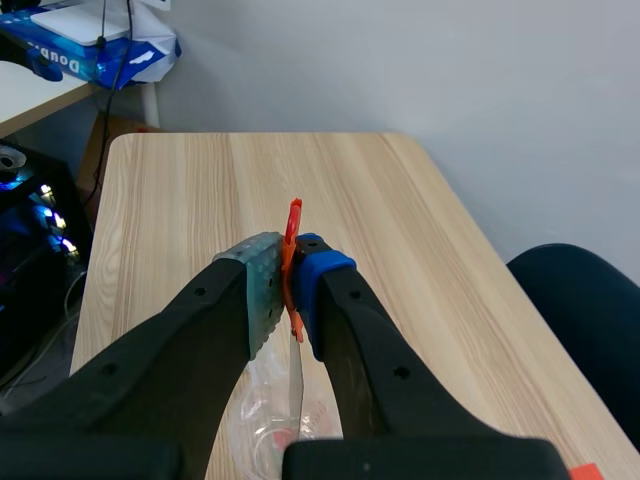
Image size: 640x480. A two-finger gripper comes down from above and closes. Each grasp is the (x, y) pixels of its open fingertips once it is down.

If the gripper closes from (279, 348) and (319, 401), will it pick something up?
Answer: Yes

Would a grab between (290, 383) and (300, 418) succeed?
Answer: No

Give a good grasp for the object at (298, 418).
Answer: [[279, 410], [309, 391]]

